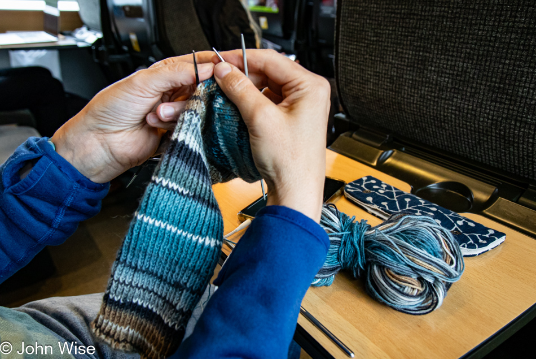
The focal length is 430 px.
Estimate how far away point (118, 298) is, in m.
0.36
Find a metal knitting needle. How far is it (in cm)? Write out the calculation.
Position in the image: (247, 76)
Edges: (241, 34), (265, 200)
Apparent size = √((265 − 241)² + (200 − 34)²) = 168 px
Physical size ≈ 15.5 cm
Distance from the camera = focal length × physical size ÷ apparent size = 430 × 15.5 ÷ 168 = 39.7 cm
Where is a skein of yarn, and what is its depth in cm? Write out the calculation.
Position in the image: (393, 258)
Edges: (320, 223), (460, 276)
Apparent size = √((460 − 320)² + (276 − 223)²) = 150 px
Physical size ≈ 13.5 cm
Distance from the camera = focal length × physical size ÷ apparent size = 430 × 13.5 ÷ 150 = 38.7 cm
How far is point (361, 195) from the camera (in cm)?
49.7
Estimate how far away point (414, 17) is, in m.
0.51
